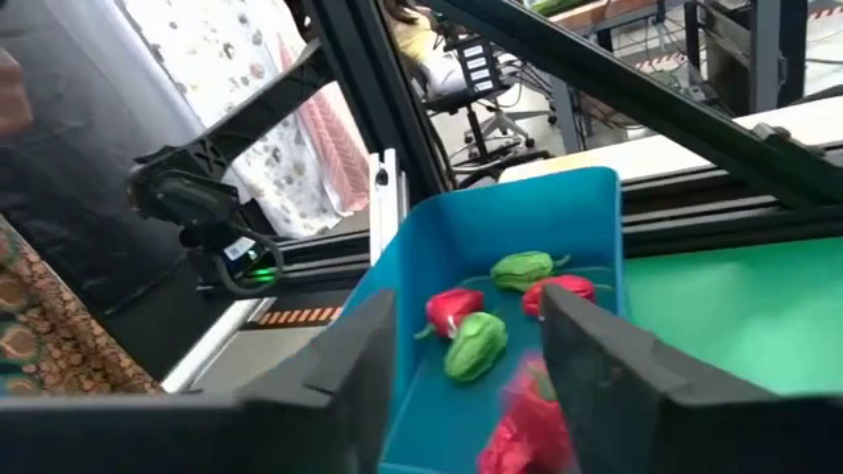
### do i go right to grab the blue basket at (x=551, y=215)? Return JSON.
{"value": true}

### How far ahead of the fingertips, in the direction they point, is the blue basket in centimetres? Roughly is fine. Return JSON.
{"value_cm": 15}

